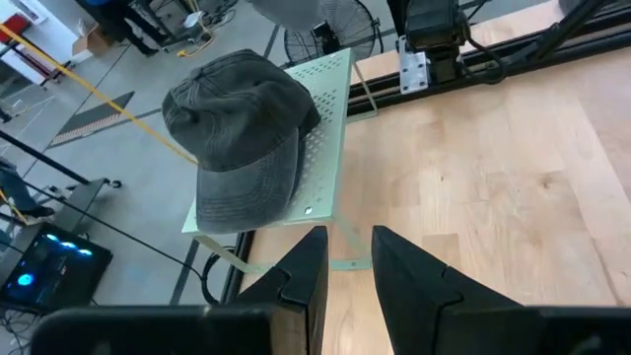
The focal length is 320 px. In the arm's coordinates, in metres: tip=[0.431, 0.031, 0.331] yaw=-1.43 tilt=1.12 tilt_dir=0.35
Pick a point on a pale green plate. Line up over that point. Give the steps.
Pale green plate: at (323, 128)
Where the gripper would land: below the image
Offset right in the image ≈ -0.078 m
Offset up in the image ≈ 0.290 m
Image right, in the arm's axes = (cos(yaw), sin(yaw)) = (cos(-1.43), sin(-1.43)) = (0.140, -0.990)
Image up, in the arm's axes = (-sin(yaw), cos(yaw)) = (0.990, 0.140)
Move = offset right × image right + offset up × image up = -0.078 × (0.140, -0.990) + 0.290 × (0.990, 0.140) = (0.276, 0.118) m
Goal = tip + move = (0.431, 0.031) + (0.276, 0.118) = (0.707, 0.149) m
Distance to move = √(0.276² + 0.118²) = 0.300 m
Lined up to begin with (within 0.02 m)? 0.300 ≥ 0.02, so no
